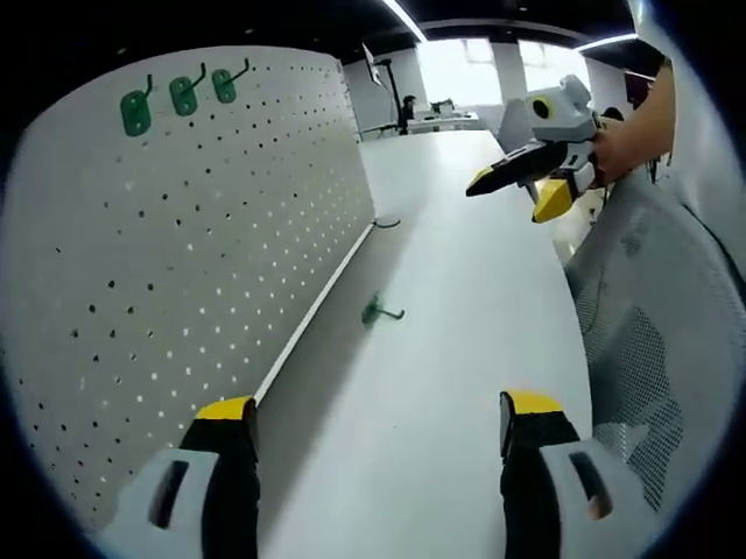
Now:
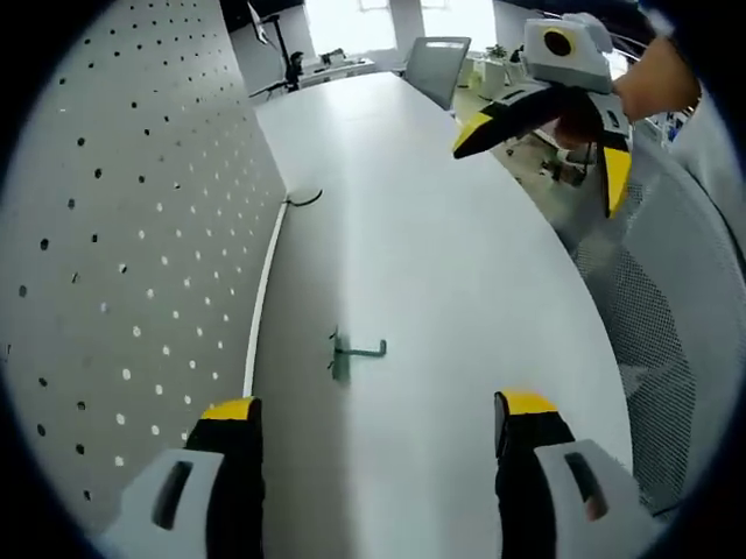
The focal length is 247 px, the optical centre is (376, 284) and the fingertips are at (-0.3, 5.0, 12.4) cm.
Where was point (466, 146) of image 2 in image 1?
[477, 188]
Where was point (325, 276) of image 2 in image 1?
[382, 271]
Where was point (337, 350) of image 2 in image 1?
[372, 306]
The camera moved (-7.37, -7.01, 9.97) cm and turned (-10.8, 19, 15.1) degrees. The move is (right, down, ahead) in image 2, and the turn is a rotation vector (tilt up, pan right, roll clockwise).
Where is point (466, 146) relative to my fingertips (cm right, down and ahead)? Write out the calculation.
Match in image 1: (477, 188)
Lens distortion: significant, but it mostly cancels in the depth
With the camera's turn undone = (477, 188) rotated by (10.8, -19, -15.1) degrees = (361, 124)
Shift in x = 361 - 466 = -105 px
Pixels from centre = 361 - 376 = -15 px
Depth = (focal length · move right - pixels from centre · move ahead) / shift = (247 · (-7.37) - (-15) · 9.97) / (-105) = (-1820.39 - (-149.55)) / (-105) = -1670.84 / (-105) = 15.9 cm
Right of the camera ≈ 7.0 cm
Down from the camera ≈ -10.6 cm
From the fingertips = (right, down, depth) - fingertips = (7.0, -10.6, 15.9) - (-0.3, 5.0, 12.4) = (7.3, -15.6, 3.5) cm
Between the fingers? no
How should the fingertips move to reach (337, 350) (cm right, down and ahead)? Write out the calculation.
Match in image 1: (372, 306)
Lens distortion: small
With the camera's turn undone = (372, 306) rotated by (10.8, -19, -15.1) degrees = (287, 271)
Shift in y = 271 - 350 = -79 px
Pixels from centre = 271 - 284 = -13 px
Depth = (focal length · move down - pixels from centre · move ahead) / shift = (247 · (-7.01) - (-13) · 9.97) / (-79) = (-1731.47 - (-129.61)) / (-79) = -1601.86 / (-79) = 20.3 cm
Right of the camera ≈ -3.3 cm
Down from the camera ≈ 5.6 cm
From the fingertips = (right, down, depth) - fingertips = (-3.3, 5.6, 20.3) - (-0.3, 5.0, 12.4) = (-3.0, 0.6, 7.9) cm
Between the fingers? no
